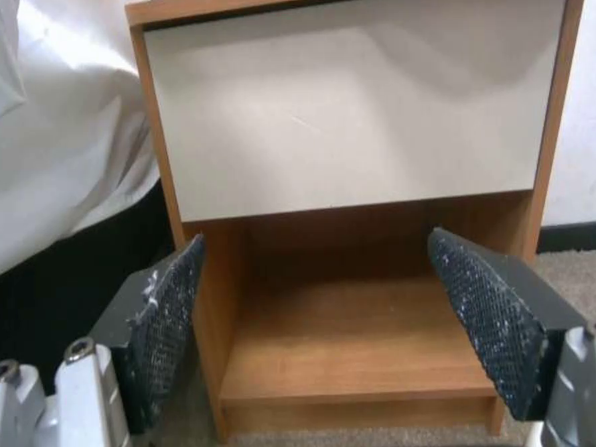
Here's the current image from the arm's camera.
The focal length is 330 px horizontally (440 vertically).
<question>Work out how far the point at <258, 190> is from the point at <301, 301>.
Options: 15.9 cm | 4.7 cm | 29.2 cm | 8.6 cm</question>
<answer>29.2 cm</answer>
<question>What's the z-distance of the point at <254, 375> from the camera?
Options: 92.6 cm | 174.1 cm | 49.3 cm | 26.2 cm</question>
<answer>49.3 cm</answer>
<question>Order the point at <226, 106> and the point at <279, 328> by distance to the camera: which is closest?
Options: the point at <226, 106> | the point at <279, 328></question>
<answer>the point at <226, 106></answer>
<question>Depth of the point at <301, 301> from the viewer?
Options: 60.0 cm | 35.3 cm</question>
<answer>60.0 cm</answer>
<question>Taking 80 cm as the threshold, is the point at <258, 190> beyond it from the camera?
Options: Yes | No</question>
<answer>No</answer>
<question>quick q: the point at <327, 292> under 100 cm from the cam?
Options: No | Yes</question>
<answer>Yes</answer>
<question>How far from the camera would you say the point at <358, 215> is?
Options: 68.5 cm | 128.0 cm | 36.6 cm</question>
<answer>68.5 cm</answer>
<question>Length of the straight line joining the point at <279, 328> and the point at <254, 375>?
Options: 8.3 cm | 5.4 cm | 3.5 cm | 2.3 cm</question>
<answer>8.3 cm</answer>
